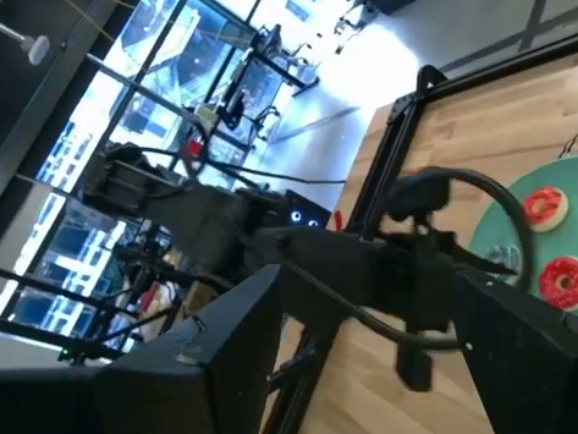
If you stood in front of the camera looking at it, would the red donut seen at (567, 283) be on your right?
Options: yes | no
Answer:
no
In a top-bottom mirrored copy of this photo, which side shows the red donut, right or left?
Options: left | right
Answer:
right
